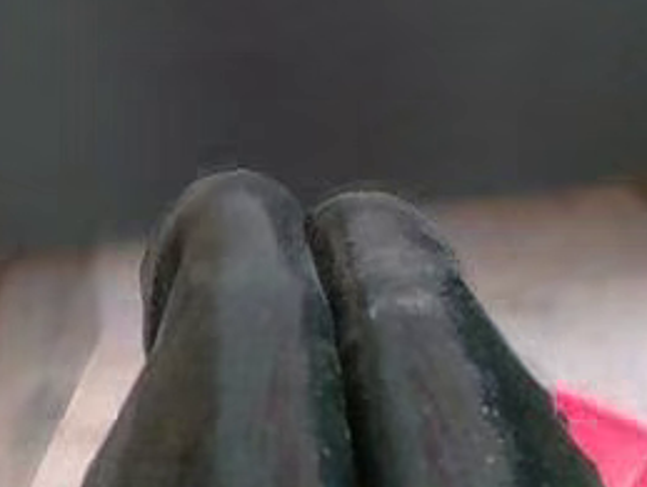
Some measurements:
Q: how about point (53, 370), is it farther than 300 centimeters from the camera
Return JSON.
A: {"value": false}
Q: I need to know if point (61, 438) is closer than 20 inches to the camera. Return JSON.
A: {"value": false}
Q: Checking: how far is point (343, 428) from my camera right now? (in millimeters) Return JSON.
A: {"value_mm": 63}
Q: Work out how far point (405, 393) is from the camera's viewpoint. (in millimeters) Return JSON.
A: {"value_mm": 63}
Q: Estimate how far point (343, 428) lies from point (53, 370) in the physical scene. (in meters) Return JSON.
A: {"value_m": 1.056}
